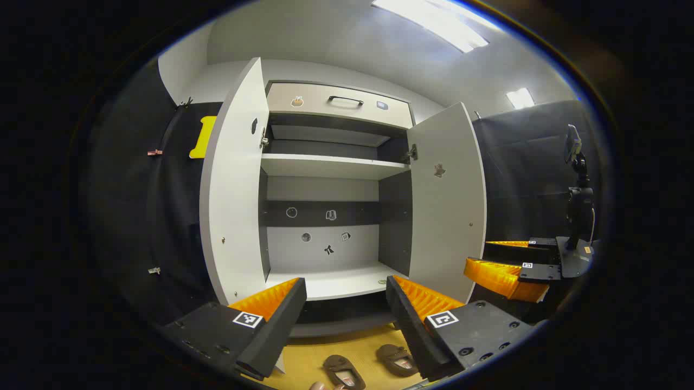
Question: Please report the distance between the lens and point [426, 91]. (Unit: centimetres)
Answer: 191.5 centimetres.

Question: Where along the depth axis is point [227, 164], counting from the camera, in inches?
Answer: 8.1 inches.

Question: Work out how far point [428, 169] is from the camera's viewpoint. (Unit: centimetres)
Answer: 47.8 centimetres.

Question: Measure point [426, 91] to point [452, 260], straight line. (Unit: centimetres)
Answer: 270.2 centimetres.

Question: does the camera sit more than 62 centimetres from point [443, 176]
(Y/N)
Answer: N.

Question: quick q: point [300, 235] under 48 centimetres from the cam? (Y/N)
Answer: N.

